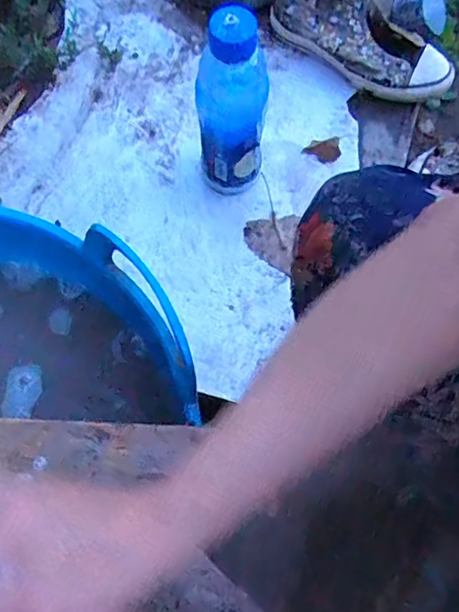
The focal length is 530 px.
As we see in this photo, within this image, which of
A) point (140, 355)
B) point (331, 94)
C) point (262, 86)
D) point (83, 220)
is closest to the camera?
point (140, 355)

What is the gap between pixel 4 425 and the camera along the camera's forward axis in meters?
0.383

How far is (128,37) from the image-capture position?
28.08 inches

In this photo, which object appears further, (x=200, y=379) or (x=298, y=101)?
(x=298, y=101)

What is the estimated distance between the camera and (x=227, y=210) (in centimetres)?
62.7

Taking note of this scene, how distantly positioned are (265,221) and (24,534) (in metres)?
0.460

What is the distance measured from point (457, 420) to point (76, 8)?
704mm

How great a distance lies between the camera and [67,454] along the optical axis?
0.356 meters

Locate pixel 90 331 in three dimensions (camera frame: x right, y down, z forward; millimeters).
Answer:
(-117, 22, 441)

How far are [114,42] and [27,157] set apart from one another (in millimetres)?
198

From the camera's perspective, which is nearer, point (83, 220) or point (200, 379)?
point (200, 379)

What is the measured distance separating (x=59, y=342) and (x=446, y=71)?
58.6 cm

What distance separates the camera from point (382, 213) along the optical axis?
0.967 feet

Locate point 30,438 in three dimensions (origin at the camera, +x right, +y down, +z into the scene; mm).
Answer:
(-142, 95, 371)

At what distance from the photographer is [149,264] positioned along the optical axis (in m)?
0.613

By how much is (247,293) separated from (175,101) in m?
0.273

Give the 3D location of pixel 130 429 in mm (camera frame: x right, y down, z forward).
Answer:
(-67, 84, 354)

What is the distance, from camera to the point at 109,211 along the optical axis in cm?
62.8

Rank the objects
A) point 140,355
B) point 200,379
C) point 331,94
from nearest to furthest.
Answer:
point 140,355
point 200,379
point 331,94

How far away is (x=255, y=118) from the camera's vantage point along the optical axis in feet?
1.718

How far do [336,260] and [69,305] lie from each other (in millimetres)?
242

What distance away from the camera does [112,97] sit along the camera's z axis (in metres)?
0.682
